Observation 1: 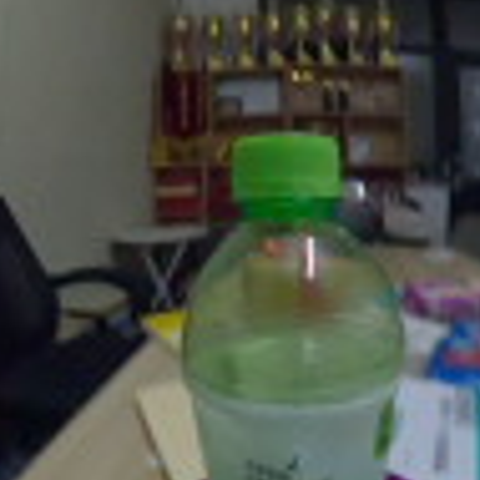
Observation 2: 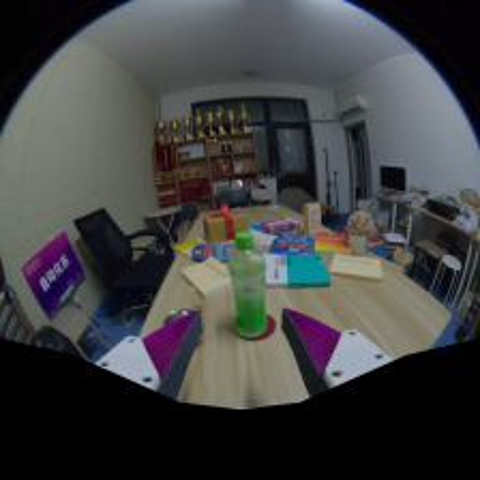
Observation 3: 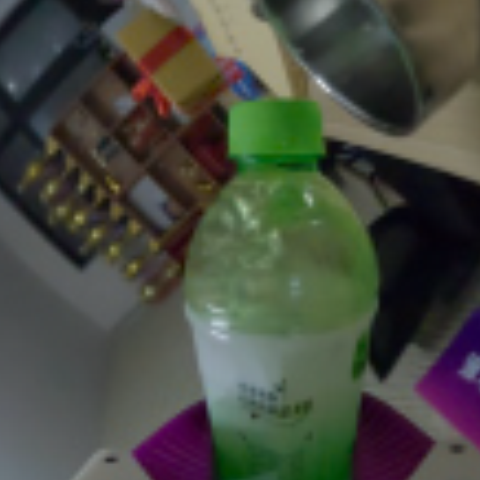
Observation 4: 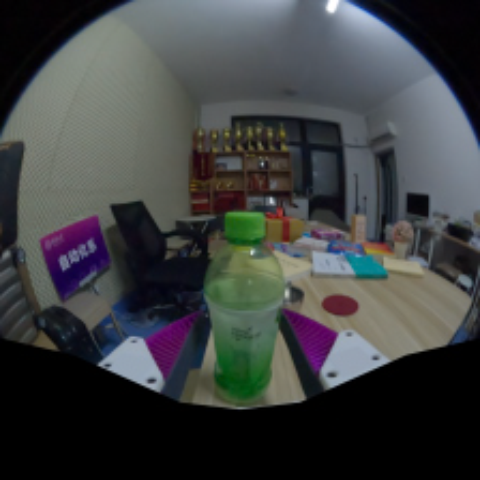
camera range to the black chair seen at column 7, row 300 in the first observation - 4.1 feet
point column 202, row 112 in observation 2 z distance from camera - 9.2 feet
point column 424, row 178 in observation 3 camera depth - 3.3 feet
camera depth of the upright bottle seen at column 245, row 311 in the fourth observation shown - 0.4 feet
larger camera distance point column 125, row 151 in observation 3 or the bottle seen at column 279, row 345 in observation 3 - point column 125, row 151 in observation 3
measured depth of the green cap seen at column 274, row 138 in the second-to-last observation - 0.3 feet
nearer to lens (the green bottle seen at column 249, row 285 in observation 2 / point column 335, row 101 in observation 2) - the green bottle seen at column 249, row 285 in observation 2
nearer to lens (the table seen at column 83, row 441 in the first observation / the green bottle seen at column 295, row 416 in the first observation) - the green bottle
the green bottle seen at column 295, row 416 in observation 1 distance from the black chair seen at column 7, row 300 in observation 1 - 4.6 feet
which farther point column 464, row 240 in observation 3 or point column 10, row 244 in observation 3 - point column 10, row 244 in observation 3
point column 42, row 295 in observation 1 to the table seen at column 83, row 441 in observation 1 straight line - 3.8 feet
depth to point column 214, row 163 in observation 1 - 10.0 feet
